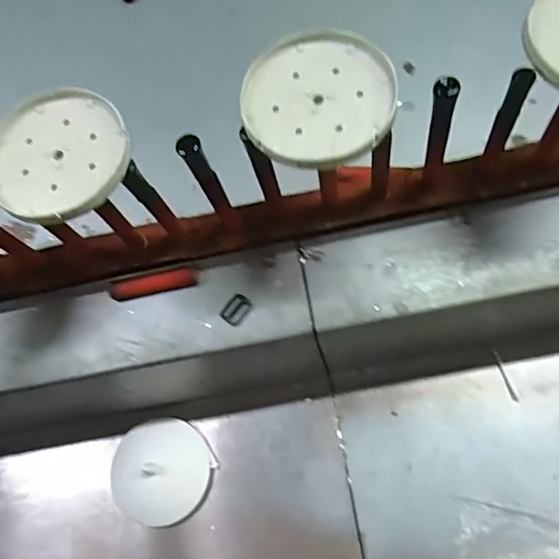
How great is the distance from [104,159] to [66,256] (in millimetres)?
201

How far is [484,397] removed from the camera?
63.9cm

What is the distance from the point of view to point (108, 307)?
555 mm

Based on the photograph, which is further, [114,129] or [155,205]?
[155,205]

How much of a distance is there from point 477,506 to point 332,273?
321mm

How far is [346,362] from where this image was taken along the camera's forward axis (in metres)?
0.648

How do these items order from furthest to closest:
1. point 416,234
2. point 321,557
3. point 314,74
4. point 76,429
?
1. point 76,429
2. point 321,557
3. point 416,234
4. point 314,74

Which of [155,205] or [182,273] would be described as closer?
[155,205]

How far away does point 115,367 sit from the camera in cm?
54.1

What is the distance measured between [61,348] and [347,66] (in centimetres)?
39.6

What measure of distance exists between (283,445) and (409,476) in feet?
0.507

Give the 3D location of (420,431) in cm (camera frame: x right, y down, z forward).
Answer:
(17.0, 18.2, 63.6)

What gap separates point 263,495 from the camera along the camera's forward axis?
644mm

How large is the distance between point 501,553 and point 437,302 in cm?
29.3

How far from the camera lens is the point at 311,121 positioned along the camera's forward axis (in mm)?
378

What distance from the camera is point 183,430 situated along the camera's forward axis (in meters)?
0.657

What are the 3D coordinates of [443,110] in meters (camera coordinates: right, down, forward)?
(0.130, -0.134, 0.418)

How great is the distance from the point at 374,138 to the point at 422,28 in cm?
37.7

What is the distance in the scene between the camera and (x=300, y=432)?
65.7 centimetres

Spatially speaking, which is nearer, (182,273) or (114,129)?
(114,129)

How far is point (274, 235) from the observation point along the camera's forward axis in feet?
1.764

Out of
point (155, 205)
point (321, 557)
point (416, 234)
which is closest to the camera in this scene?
point (155, 205)

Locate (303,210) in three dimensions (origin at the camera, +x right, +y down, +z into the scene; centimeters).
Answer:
(2.4, -6.9, 52.8)
